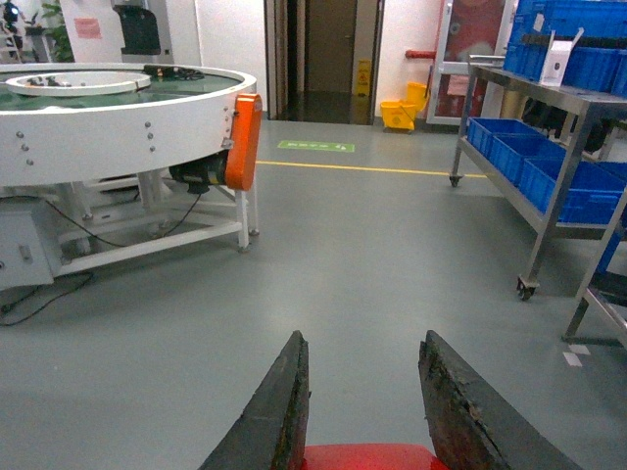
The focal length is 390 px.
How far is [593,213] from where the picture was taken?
164.9 centimetres

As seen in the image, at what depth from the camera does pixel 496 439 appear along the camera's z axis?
63mm

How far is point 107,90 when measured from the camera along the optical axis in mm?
1787

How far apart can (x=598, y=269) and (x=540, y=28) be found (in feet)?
4.668

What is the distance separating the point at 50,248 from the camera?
1.584 m

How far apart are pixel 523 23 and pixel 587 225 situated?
1405 millimetres

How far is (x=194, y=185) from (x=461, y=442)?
77.43 inches

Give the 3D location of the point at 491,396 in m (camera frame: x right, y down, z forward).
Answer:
(0.032, 0.028, 0.073)

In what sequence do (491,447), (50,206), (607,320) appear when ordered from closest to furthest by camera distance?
(491,447) → (607,320) → (50,206)

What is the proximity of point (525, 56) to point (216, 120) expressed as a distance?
5.922ft

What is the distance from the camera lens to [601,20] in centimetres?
191.9

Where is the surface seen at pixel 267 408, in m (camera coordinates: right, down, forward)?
(-0.009, 0.029, 0.071)

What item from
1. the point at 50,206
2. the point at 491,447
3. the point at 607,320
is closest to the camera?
the point at 491,447

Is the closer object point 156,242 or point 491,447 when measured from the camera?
point 491,447

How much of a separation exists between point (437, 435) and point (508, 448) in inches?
1.10

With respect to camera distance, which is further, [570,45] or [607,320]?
[570,45]

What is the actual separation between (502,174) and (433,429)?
2392 mm

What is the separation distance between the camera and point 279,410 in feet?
0.231

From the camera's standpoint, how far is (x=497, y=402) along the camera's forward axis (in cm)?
7.1

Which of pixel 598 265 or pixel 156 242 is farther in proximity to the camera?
pixel 156 242

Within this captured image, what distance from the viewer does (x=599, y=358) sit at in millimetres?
1516

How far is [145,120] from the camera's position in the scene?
1.430m

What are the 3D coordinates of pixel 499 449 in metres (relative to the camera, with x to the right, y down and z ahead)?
(0.028, 0.032, 0.061)
